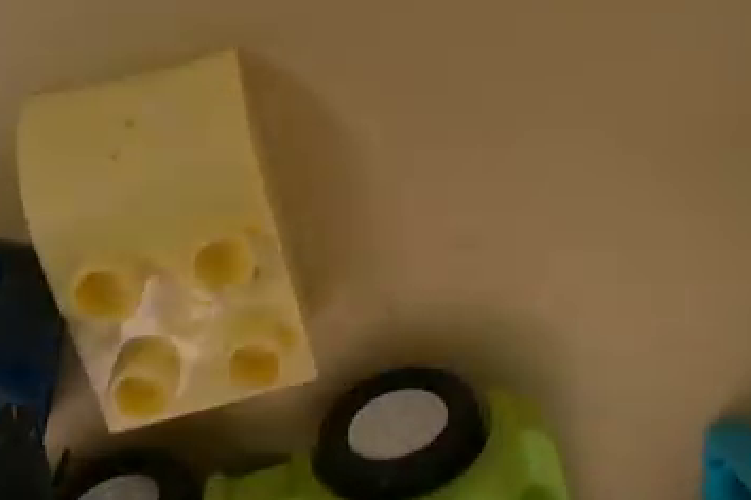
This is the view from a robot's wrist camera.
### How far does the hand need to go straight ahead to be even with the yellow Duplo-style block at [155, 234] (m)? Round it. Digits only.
0.03

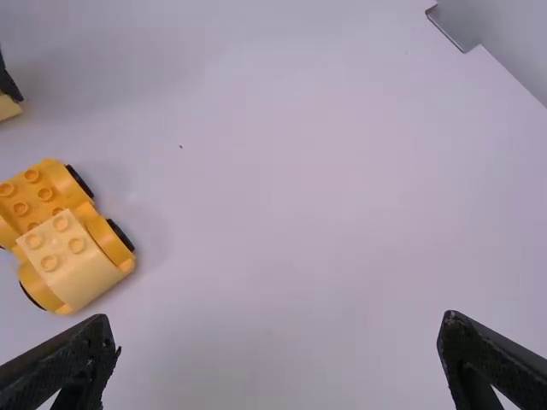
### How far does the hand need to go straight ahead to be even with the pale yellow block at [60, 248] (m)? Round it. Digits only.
0.09

